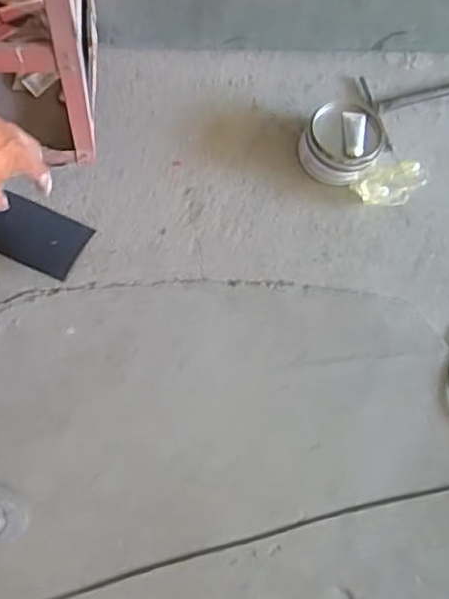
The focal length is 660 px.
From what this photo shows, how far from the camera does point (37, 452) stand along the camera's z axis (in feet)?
3.953

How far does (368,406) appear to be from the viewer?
1279mm

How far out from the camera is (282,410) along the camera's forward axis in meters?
1.266

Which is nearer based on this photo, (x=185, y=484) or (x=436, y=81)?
(x=185, y=484)

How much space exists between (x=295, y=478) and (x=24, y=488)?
1.597 feet

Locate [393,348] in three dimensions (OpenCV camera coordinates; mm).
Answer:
(320, 89, 1308)

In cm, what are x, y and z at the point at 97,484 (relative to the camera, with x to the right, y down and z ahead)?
(-23.1, 33.0, 120.7)

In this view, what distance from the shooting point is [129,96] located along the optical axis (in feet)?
4.530

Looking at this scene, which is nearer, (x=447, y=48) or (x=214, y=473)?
(x=214, y=473)

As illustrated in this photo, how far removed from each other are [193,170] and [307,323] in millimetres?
393

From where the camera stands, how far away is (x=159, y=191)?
4.417 feet

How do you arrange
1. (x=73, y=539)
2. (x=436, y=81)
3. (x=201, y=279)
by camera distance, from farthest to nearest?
(x=436, y=81), (x=201, y=279), (x=73, y=539)

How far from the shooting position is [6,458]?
1.193 meters

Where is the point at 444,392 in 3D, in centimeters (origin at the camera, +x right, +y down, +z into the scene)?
(40.9, 17.0, 130.1)

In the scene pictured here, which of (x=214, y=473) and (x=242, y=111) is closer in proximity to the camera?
(x=214, y=473)

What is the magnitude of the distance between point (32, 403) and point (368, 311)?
0.666 meters

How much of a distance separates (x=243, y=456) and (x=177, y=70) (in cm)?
82.4

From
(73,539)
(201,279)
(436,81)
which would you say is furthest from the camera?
(436,81)

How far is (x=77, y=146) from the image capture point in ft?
3.804

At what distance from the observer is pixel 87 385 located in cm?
123.4

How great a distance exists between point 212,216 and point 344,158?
11.33 inches

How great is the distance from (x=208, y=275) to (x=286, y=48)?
55.9 cm

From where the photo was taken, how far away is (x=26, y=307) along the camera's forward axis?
4.071ft
